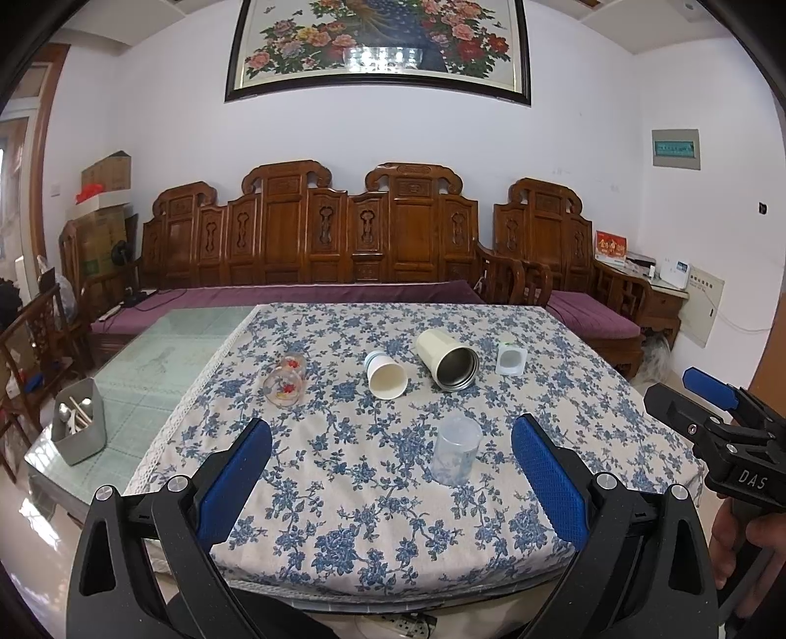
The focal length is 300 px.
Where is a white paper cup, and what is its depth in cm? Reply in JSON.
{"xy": [388, 380], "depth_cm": 52.6}
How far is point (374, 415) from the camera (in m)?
0.493
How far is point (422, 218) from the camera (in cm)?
152.1
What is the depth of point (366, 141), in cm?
139.5
